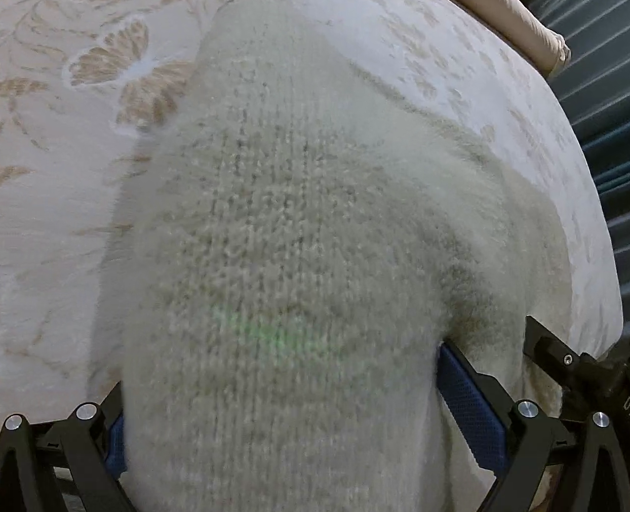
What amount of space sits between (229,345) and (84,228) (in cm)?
9.2

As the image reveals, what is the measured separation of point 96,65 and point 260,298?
0.564ft

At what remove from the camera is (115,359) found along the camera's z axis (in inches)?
3.74

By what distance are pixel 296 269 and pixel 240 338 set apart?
0.067ft

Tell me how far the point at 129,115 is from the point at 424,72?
265 millimetres

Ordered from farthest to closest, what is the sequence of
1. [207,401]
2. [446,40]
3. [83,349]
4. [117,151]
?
[446,40] → [117,151] → [83,349] → [207,401]

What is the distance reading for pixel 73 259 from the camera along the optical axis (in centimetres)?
9.6

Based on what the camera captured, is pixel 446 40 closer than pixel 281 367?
No

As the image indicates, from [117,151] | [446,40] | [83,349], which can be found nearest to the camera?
[83,349]

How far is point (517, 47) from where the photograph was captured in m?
0.649

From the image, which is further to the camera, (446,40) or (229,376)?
(446,40)

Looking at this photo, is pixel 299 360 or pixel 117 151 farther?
pixel 117 151

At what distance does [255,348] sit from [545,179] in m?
0.438

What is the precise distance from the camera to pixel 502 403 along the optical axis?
0.068 meters

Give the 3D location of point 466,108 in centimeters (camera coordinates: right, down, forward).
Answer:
(15.8, -15.3, 26.3)

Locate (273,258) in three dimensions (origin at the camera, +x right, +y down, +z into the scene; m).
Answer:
(-0.009, 0.001, 0.069)

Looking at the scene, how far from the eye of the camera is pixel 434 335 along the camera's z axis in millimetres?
100

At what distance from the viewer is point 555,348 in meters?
0.111

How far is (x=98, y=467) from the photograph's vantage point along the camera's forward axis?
0.132 ft

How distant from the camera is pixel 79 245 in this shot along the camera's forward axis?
98 millimetres

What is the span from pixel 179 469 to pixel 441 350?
9.2 centimetres

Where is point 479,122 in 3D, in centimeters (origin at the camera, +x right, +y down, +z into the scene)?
(17.4, -14.1, 26.6)

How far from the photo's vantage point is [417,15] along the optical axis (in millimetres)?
316
